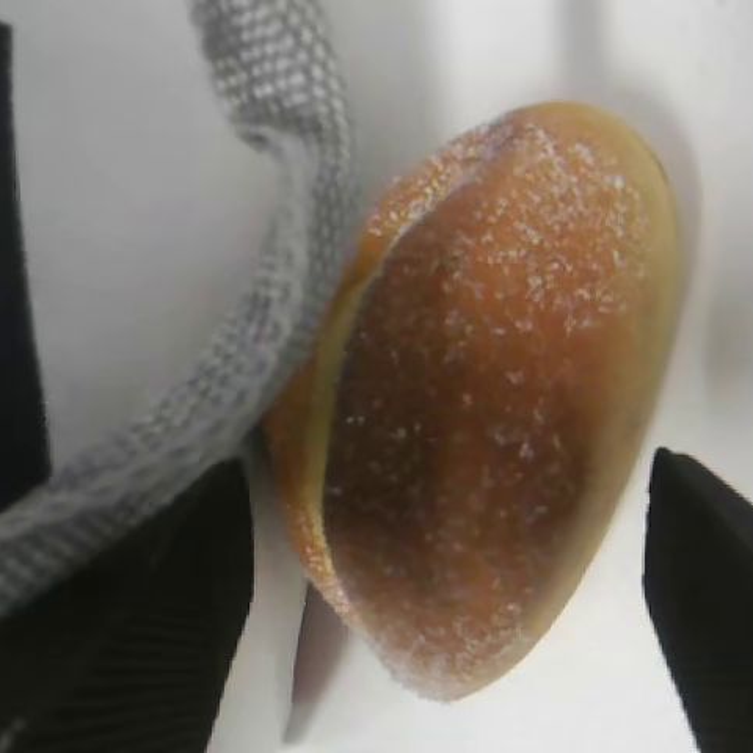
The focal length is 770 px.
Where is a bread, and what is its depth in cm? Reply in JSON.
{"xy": [482, 392], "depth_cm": 11.0}
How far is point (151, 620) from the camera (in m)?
0.084
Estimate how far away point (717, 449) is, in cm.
15.5
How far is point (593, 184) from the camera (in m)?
0.122
